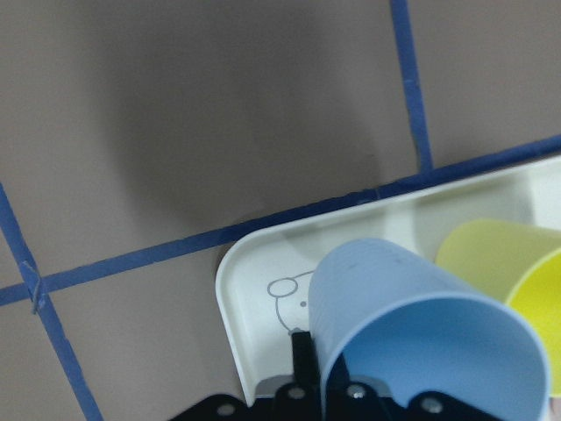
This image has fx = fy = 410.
Question: How far back from the lens is point (299,299) (cm)?
Answer: roughly 25.0 cm

Question: the camera and point (216,346) less than 10 cm apart? Write 1 for yes and 0 for no.
Answer: 0

Question: Please tell me the depth of point (219,314) as seen from the camera. Give it in cm.
Answer: roughly 24.9 cm

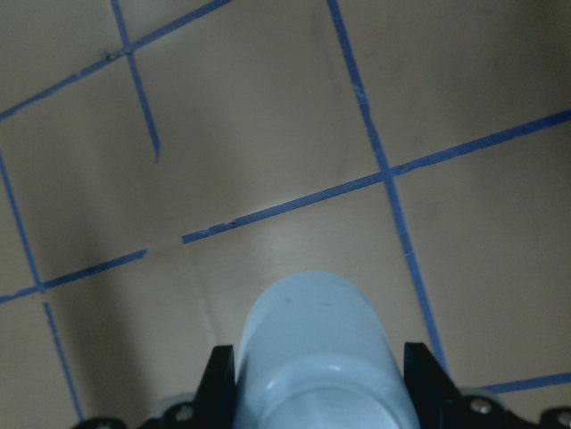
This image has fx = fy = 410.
Question: How far back from the lens is point (299,106) (cm)?
Answer: roughly 44.5 cm

Question: the camera and point (510,374) less than 100 cm apart? Write 1 for yes and 0 for no.
Answer: 1

Question: Please tell me the depth of point (118,175) as seen from the camera. Give it in cm.
Answer: roughly 51.9 cm

